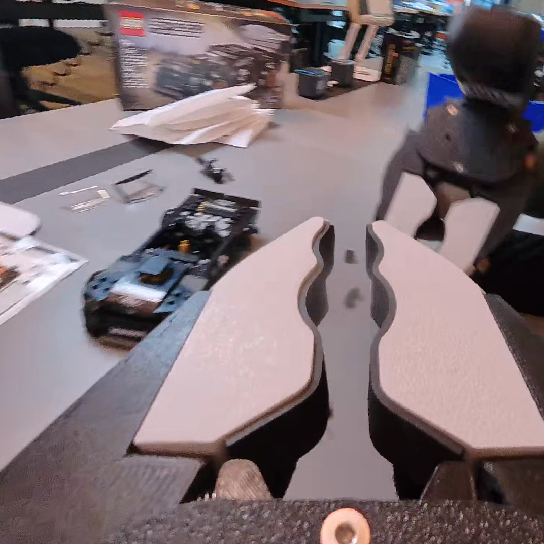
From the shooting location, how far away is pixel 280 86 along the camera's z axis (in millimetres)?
719

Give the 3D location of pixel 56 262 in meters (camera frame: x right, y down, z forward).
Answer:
(-0.153, -0.010, 0.344)

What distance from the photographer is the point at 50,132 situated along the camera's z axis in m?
0.559

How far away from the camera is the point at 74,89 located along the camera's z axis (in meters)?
3.033

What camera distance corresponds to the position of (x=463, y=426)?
0.062 metres

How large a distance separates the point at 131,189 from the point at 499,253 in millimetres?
374

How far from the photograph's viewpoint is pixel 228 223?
363mm

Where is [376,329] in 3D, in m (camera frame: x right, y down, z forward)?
(0.082, 0.042, 0.300)

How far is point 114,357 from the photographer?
0.274 meters

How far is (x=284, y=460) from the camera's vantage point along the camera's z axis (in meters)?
0.076

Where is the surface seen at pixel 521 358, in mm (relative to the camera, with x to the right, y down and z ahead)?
(48, 16, 71)

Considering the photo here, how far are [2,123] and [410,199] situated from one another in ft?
1.741

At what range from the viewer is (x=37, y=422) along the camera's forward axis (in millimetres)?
239

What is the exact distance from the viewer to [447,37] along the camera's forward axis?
18.2cm
